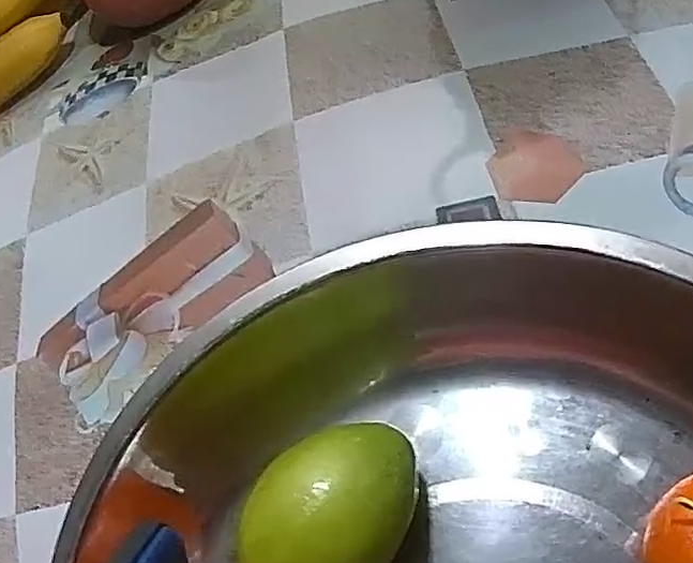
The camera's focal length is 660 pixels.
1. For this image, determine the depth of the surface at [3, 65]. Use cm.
32.3
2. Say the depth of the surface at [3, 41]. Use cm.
32.1
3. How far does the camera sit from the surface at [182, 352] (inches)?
7.1
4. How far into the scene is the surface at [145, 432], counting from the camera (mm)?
176
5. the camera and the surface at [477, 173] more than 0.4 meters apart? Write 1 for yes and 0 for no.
0
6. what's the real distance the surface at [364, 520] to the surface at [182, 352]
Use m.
0.071
